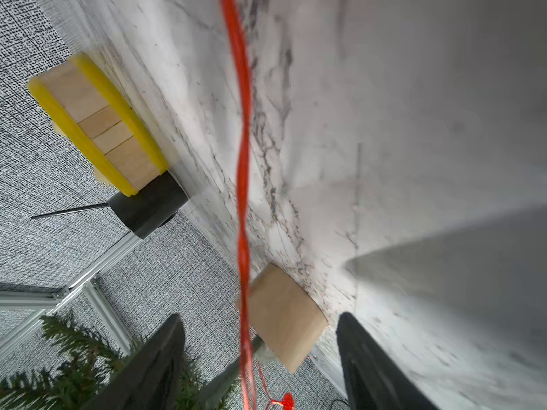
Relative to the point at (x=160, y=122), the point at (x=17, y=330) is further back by 501 mm.
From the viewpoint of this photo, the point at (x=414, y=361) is 115 mm away.
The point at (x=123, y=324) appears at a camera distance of 755 mm.
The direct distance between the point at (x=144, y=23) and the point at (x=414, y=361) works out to 186 mm.
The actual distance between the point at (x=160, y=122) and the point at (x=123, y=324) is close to 831 mm.
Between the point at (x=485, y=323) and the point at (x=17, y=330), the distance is 1117 mm.
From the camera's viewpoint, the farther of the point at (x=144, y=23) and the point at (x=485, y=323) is the point at (x=144, y=23).
